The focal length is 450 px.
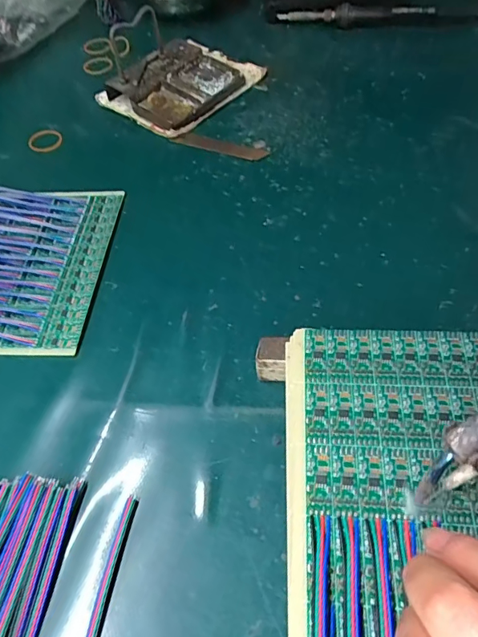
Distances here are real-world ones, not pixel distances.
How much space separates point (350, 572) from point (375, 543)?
1.6 centimetres

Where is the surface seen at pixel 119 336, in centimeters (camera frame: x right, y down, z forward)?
(-8.4, 1.3, 31.6)

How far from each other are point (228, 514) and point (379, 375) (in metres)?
0.112

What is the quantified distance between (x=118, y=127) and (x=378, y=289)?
31.9 centimetres

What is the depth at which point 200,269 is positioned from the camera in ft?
1.151

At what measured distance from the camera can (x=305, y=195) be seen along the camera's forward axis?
0.388 m

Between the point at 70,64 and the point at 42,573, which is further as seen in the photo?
the point at 70,64

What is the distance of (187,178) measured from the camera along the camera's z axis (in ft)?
1.338

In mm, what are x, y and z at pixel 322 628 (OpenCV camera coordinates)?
(33, 122, 177)

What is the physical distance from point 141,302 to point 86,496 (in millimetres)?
137

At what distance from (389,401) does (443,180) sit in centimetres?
24.9

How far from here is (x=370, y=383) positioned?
232 millimetres

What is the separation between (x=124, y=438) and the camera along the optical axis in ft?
0.894

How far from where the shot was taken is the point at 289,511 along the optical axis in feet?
0.705

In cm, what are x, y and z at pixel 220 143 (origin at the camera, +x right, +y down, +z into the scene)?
(-1.8, -17.1, 43.6)

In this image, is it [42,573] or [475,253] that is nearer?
[42,573]

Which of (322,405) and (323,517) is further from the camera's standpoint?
(322,405)

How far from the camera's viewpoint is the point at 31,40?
0.567 meters

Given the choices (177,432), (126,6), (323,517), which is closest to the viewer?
(323,517)

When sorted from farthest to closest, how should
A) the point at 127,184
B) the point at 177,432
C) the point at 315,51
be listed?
the point at 315,51 > the point at 127,184 > the point at 177,432

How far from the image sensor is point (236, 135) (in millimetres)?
444

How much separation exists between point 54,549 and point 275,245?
0.823 feet

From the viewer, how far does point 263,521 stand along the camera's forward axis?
24.2cm
